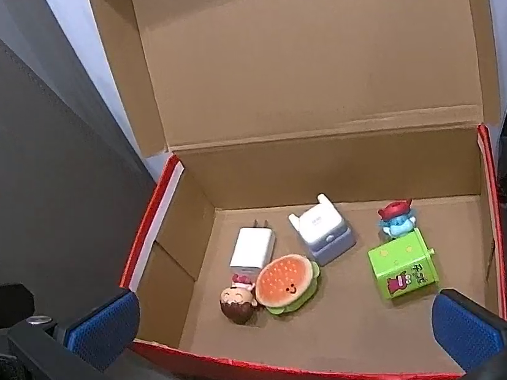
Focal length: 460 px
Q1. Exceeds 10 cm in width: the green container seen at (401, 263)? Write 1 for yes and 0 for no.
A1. 0

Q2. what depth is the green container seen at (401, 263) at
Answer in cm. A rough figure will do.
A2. Its depth is about 38 cm.

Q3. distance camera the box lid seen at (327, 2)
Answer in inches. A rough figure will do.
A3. Around 14 in.

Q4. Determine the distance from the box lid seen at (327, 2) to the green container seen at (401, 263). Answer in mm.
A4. That's roughly 230 mm.

